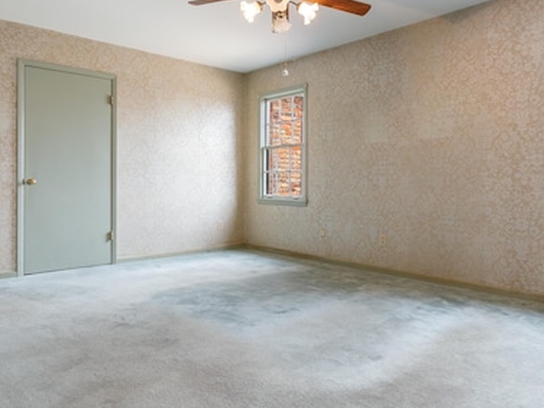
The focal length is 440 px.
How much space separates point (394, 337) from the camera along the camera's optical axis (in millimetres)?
2865

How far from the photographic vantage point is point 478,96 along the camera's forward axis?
3.95 m

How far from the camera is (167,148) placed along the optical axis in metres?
5.89

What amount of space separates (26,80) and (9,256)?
1855mm

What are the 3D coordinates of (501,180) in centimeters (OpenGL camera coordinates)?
(207, 22, -382)

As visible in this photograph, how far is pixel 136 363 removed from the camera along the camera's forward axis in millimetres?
2543

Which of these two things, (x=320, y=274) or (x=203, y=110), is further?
(x=203, y=110)

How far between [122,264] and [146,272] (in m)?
0.66

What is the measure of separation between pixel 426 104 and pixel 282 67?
7.73 ft

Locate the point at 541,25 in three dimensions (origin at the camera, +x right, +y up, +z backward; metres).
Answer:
(2.29, 1.51, -3.48)

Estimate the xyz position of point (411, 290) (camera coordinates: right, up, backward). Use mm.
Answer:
(1311, -795, -4073)

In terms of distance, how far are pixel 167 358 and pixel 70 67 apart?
12.5ft

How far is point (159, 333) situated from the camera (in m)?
3.03

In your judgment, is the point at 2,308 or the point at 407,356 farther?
the point at 2,308

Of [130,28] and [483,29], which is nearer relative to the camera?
[483,29]

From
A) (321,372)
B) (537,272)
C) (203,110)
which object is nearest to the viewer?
(321,372)

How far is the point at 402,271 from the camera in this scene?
15.3 feet

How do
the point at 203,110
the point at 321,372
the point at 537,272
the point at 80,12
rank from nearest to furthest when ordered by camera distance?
the point at 321,372 < the point at 537,272 < the point at 80,12 < the point at 203,110

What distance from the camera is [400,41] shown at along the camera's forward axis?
4580 mm

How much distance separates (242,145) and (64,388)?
4.78 metres

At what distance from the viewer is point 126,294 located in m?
4.07

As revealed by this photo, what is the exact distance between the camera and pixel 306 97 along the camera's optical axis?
18.8 ft

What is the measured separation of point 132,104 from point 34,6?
1.55 metres
